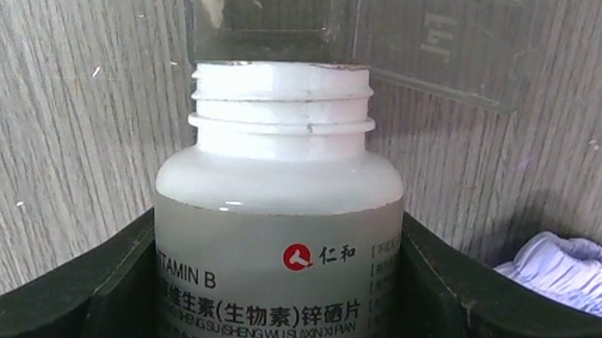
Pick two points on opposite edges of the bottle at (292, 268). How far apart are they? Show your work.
Real size ~ 4.4 cm
Endpoints: (159, 268), (395, 268)
Size in the image = 395 - 159 = 236 px
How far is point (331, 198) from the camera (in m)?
0.093
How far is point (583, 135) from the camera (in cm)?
17.5
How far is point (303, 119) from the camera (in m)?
0.096
